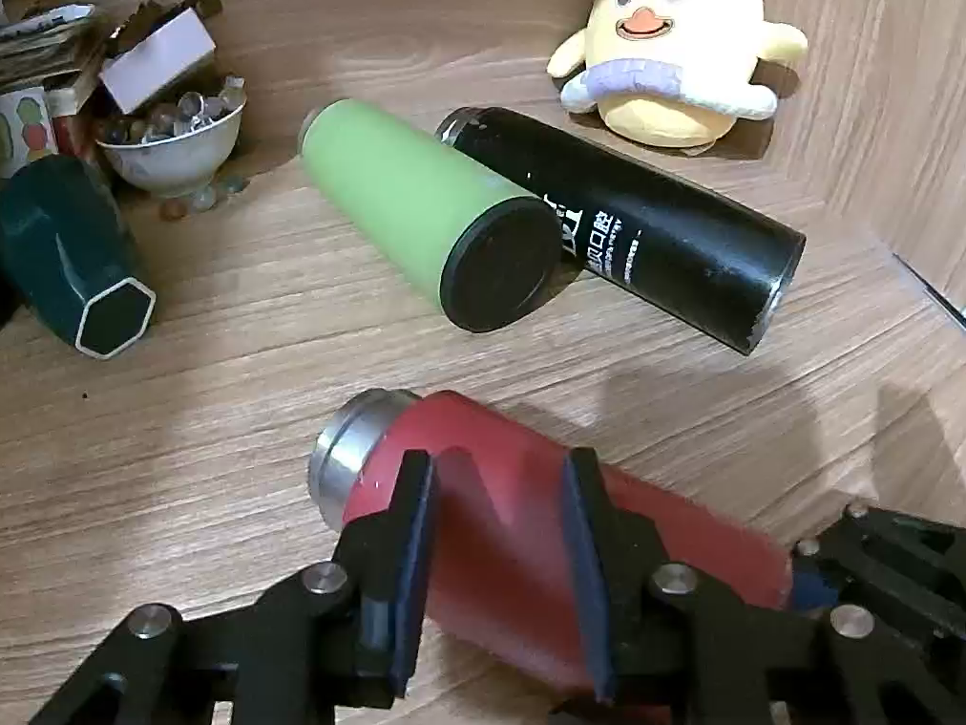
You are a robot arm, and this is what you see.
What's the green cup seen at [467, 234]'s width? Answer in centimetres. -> about 6.0 centimetres
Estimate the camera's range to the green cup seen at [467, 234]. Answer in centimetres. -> about 23.1 centimetres
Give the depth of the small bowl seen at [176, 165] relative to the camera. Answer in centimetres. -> about 31.5 centimetres
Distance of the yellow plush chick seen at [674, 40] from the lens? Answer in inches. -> about 15.2 inches
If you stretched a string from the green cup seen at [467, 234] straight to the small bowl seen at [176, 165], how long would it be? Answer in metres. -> about 0.215 metres
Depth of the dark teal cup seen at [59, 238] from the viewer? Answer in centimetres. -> about 20.3 centimetres
